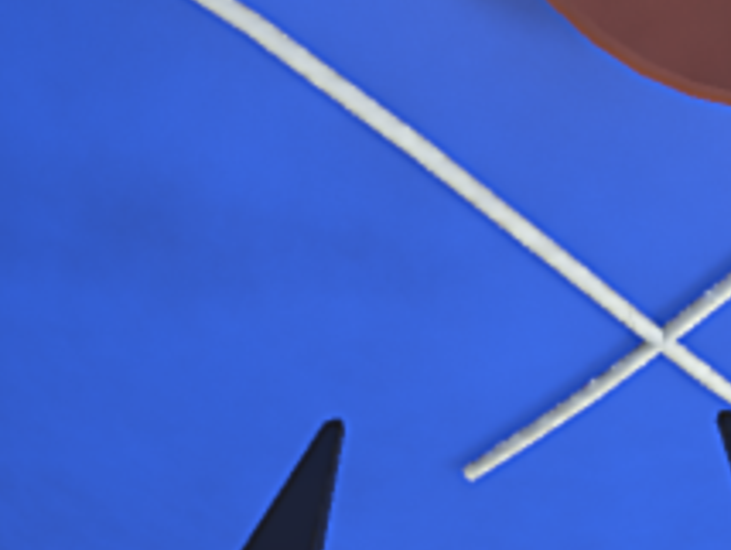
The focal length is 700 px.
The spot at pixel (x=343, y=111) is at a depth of 157 millimetres.
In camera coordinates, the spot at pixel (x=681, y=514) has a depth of 224 millimetres.
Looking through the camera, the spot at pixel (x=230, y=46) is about 152 millimetres away.
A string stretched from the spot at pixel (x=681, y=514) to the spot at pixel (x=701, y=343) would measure 83 millimetres.
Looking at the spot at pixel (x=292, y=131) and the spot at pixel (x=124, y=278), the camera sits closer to the spot at pixel (x=292, y=131).
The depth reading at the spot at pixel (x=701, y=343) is 180 millimetres.
